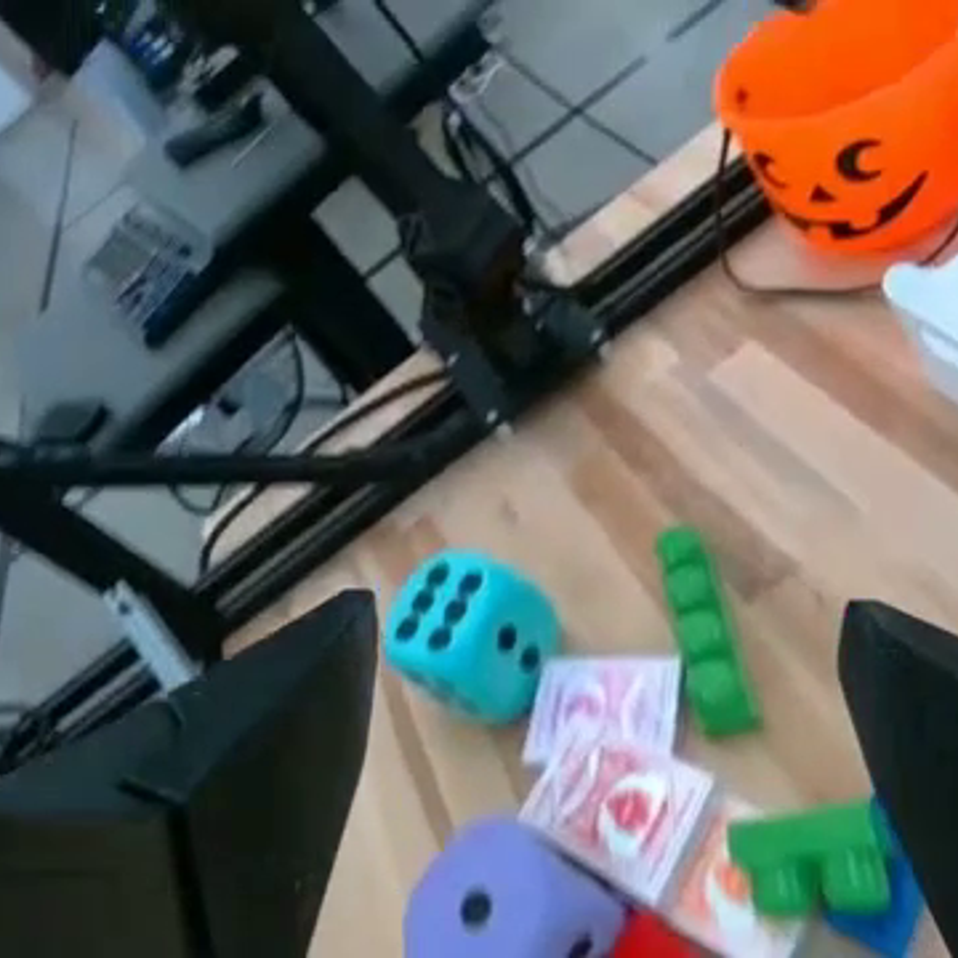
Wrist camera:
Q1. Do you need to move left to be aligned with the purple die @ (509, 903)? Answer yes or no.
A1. Yes.

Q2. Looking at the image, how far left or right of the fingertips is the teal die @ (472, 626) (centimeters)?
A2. 4.5 left

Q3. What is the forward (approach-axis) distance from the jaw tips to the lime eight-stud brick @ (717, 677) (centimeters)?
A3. 29.5

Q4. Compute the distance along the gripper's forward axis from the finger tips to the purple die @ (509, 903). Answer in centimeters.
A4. 20.1

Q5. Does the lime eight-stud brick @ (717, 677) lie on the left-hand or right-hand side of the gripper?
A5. right

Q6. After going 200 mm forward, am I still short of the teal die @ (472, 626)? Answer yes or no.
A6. Yes.

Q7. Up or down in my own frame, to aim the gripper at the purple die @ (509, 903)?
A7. down

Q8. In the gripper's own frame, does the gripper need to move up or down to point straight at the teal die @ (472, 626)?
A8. down

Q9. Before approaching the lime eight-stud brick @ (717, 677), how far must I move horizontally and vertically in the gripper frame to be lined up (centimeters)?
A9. 8.7 right; 20.0 down

